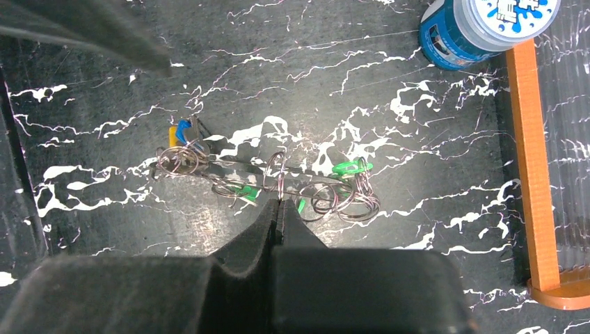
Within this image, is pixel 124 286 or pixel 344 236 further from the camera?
pixel 344 236

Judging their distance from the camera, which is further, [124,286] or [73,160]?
[73,160]

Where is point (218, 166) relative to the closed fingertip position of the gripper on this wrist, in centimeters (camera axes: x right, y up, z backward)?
(-5.8, 2.0, -10.6)

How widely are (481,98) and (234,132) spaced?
0.222m

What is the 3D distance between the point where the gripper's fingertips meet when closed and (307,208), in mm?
116

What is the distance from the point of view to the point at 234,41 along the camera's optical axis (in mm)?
250

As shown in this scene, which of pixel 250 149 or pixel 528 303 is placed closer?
pixel 250 149

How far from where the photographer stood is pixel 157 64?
0.335 feet

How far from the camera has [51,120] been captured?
24.2cm

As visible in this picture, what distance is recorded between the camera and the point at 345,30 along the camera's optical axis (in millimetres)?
257

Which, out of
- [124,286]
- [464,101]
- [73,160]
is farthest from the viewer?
[464,101]

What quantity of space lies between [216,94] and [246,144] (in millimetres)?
49

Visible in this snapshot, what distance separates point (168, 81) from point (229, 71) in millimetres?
51

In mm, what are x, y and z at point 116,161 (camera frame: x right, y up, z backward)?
(-148, 7, -248)

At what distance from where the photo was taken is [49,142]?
0.243m

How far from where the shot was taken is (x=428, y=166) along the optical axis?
270 millimetres

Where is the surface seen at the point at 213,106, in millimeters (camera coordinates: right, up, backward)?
(-69, 53, -252)

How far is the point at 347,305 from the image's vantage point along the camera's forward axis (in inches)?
1.19

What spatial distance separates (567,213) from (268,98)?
298 mm

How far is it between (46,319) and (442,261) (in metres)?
0.041

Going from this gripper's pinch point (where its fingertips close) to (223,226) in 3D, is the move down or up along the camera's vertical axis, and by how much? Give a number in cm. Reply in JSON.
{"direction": "down", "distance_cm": 3.1}

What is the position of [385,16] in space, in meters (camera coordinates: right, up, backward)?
(0.078, 0.133, -0.259)

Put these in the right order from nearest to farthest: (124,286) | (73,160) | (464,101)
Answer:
(124,286)
(73,160)
(464,101)

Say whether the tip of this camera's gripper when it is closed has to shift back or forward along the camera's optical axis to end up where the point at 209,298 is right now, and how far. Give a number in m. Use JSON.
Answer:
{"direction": "back", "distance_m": 0.112}

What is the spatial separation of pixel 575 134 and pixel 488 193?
0.323ft

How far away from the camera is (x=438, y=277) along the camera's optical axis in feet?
0.105

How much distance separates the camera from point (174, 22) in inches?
9.67
